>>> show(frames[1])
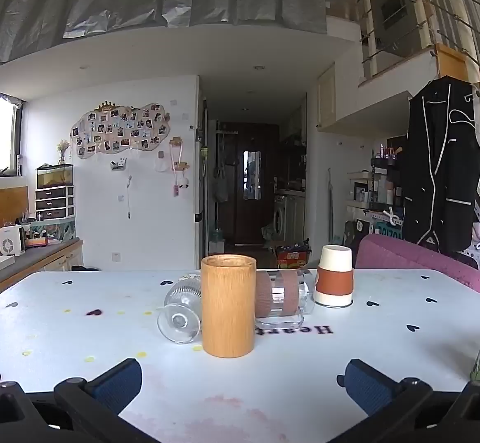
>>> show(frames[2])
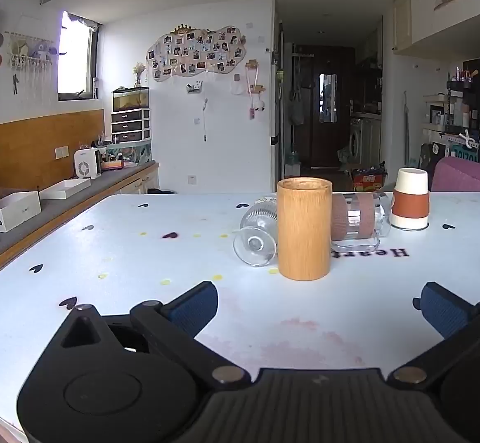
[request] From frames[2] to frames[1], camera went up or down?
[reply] Up.
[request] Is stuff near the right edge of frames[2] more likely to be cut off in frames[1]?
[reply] No.
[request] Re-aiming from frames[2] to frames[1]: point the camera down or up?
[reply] Up.
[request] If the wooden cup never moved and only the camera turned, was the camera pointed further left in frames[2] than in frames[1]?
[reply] Yes.
